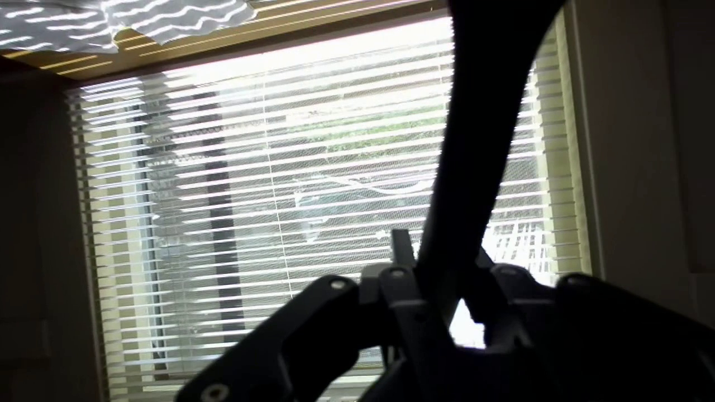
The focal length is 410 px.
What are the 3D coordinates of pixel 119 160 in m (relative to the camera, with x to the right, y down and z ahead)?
(-0.476, -0.085, 0.808)

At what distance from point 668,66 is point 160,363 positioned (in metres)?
1.034

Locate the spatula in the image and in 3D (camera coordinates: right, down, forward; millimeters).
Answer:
[480, 139], at (30, -16, 104)

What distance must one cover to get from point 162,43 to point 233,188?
26.8 centimetres

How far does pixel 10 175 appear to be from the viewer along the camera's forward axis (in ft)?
2.763

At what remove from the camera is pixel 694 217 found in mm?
629

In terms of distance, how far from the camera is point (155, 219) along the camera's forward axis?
2.621 feet

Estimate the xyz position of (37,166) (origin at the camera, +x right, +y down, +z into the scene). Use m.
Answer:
(-0.654, -0.076, 0.830)

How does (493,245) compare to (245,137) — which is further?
(245,137)

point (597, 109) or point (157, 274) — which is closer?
point (597, 109)

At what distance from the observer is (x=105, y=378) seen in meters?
0.823

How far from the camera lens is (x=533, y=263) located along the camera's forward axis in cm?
67.4

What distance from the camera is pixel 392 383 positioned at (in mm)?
86

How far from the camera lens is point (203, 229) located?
2.569 ft

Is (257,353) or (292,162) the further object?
(292,162)

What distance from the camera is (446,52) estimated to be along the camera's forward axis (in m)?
0.687

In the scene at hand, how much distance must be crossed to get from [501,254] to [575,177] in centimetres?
16.9

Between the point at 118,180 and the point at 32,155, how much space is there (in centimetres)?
19.4
